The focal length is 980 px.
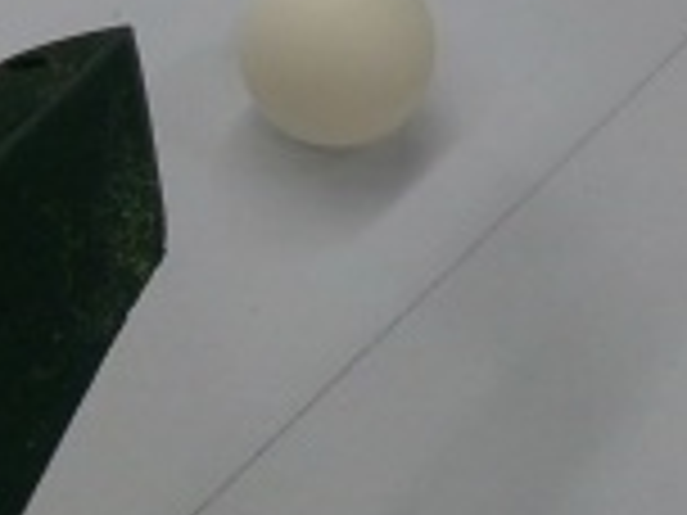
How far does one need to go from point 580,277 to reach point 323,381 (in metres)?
0.055

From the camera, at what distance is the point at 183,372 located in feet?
0.616

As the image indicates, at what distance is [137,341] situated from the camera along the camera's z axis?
19.2 cm

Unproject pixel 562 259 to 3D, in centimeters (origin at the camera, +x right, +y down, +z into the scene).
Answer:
(4.5, 0.1, 19.7)

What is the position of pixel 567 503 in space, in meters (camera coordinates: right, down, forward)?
(0.040, 0.043, 0.173)

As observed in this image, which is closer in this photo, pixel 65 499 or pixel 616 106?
pixel 65 499

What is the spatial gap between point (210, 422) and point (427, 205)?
0.060 metres

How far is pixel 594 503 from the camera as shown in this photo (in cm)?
17.3

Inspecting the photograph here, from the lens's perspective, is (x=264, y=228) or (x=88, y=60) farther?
(x=264, y=228)

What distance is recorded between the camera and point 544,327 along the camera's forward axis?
190mm

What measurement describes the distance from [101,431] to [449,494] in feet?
0.201

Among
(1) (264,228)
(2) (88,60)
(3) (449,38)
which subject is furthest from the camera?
(3) (449,38)

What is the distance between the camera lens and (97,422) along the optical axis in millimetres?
184

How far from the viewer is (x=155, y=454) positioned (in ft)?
0.593

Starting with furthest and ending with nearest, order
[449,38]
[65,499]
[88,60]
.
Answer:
[449,38] → [65,499] → [88,60]

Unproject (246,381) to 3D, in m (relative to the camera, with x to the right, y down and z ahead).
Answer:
(-0.017, 0.022, 0.187)

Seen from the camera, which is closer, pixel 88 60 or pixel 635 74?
pixel 88 60

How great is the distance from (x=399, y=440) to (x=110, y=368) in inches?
2.12

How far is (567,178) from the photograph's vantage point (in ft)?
0.679

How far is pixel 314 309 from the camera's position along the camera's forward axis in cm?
19.3

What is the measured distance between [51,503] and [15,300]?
0.350 ft

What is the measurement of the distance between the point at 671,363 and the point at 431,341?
0.153ft

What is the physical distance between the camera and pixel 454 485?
0.576ft
